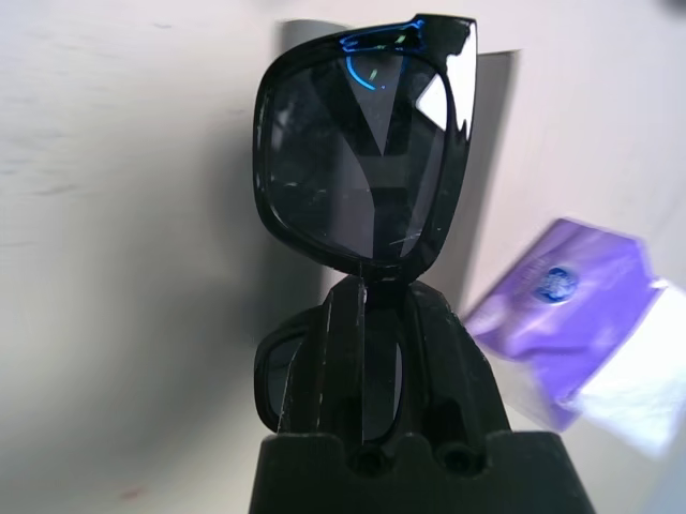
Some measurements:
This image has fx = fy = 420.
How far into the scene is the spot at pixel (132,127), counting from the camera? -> 15.1 centimetres
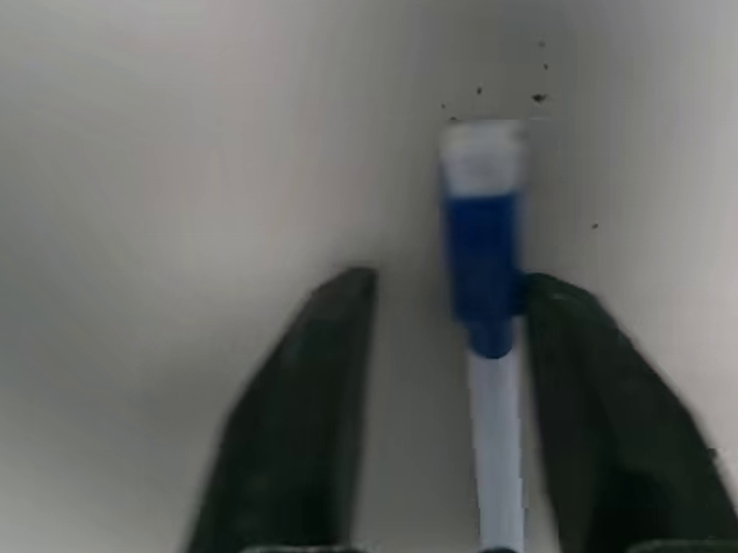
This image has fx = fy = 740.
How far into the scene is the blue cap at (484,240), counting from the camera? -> 12.0 centimetres
